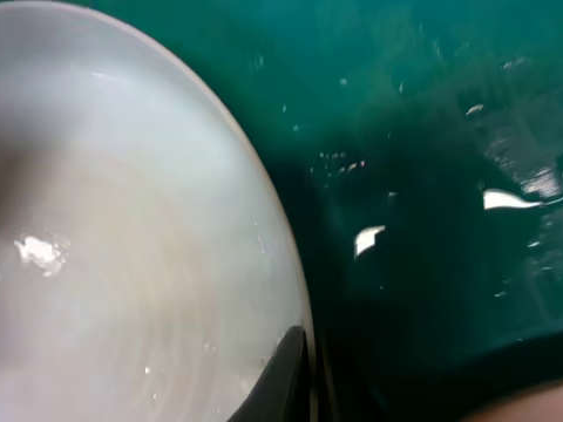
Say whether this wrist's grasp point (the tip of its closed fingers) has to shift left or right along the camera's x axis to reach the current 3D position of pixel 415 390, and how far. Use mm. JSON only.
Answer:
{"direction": "right", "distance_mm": 27}

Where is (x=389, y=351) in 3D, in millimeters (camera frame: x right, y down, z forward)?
(28, 36, 96)

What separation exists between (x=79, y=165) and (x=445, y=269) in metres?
0.12

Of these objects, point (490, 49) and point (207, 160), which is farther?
point (207, 160)

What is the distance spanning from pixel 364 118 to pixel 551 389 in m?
0.08

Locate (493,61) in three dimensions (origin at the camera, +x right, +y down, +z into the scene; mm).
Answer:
(50, -35, 85)

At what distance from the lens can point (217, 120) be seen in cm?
10.7

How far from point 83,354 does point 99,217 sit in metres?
0.05

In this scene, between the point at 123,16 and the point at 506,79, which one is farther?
the point at 123,16

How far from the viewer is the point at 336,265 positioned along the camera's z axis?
9.9 centimetres

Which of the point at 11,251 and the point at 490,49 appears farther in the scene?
the point at 11,251

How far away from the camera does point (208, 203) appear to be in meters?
0.11

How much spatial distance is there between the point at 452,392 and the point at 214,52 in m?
0.11

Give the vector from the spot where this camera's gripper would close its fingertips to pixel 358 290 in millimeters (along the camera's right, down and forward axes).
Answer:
(13, -14, 3)

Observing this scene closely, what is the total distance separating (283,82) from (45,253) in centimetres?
10.0

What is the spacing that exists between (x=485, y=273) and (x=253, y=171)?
64 millimetres

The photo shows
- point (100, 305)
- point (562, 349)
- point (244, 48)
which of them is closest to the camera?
point (562, 349)

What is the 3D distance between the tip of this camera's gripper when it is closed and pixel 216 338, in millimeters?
31

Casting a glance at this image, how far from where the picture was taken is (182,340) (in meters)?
0.12

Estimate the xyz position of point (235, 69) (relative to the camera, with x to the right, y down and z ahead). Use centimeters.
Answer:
(-1.3, -4.0, 10.9)

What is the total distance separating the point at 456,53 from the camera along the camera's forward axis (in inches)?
3.47

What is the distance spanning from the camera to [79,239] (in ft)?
0.43

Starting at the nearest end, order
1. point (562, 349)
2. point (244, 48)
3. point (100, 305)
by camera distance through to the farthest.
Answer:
point (562, 349) → point (244, 48) → point (100, 305)

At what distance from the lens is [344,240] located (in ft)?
0.32

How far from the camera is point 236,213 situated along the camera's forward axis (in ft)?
0.36

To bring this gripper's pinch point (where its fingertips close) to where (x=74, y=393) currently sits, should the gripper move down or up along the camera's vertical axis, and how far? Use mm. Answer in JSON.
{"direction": "down", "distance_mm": 26}

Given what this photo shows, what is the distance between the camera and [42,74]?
12.4 centimetres
